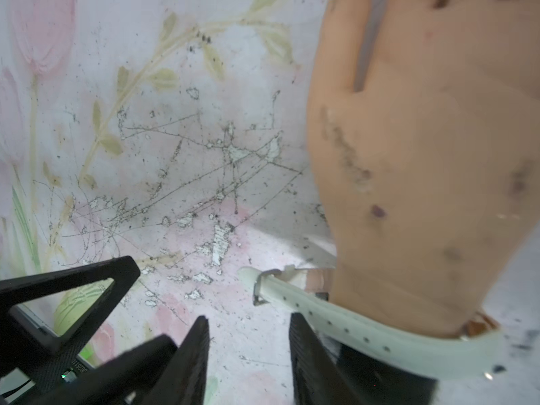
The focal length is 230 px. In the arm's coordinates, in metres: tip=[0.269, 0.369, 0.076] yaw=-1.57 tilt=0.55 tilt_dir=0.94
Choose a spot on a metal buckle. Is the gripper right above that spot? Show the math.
Metal buckle: pixel (257, 284)
Spot straight below the gripper: (266, 299)
Offset right in the image ≈ -0.005 m
Offset up in the image ≈ 0.006 m
Image right, in the arm's axes = (cos(yaw), sin(yaw)) = (cos(-1.57), sin(-1.57)) = (0.001, -1.000)
Image up, in the arm's axes = (-sin(yaw), cos(yaw)) = (1.000, 0.001)
Move = offset right × image right + offset up × image up = -0.005 × (0.001, -1.000) + 0.006 × (1.000, 0.001) = (0.006, 0.005) m
Target = tip + move = (0.269, 0.369) + (0.006, 0.005) = (0.275, 0.374) m
Length of the move = √(0.006² + 0.005²) = 0.008 m
Lined up (within 0.02 m)? 0.008 < 0.02, so yes
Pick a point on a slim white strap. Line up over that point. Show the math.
Slim white strap: pixel (432, 357)
Spot straight below the gripper: (266, 299)
Offset right in the image ≈ 0.066 m
Offset up in the image ≈ 0.000 m
Image right, in the arm's axes = (cos(yaw), sin(yaw)) = (cos(-1.57), sin(-1.57)) = (0.001, -1.000)
Image up, in the arm's axes = (-sin(yaw), cos(yaw)) = (1.000, 0.001)
Move = offset right × image right + offset up × image up = 0.066 × (0.001, -1.000) + 0.000 × (1.000, 0.001) = (0.000, -0.066) m
Target = tip + move = (0.269, 0.369) + (0.000, -0.066) = (0.269, 0.303) m
Length of the move = √(0.000² + (-0.066)²) = 0.066 m
Lined up to begin with (within 0.02 m)? 0.066 ≥ 0.02, so no
